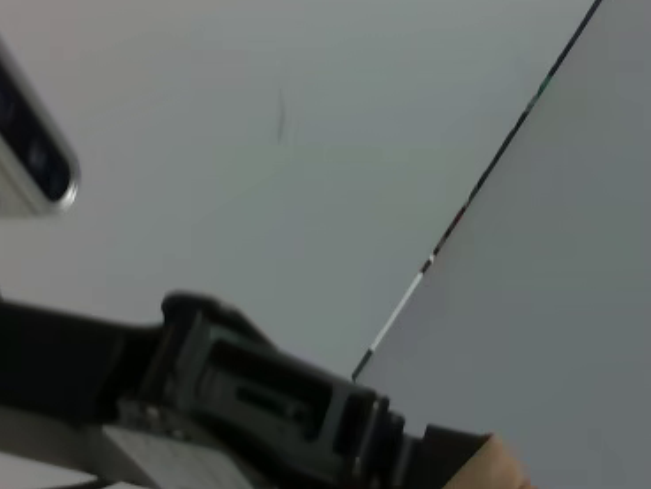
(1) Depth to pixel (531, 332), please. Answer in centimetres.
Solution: 71 centimetres.
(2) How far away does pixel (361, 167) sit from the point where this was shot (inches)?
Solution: 32 inches.
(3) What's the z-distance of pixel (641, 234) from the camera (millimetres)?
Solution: 691 millimetres.
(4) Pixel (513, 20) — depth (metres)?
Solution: 0.82 metres.
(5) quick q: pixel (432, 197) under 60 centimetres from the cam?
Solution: Nope.
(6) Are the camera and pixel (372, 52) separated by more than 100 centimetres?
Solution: Nope.
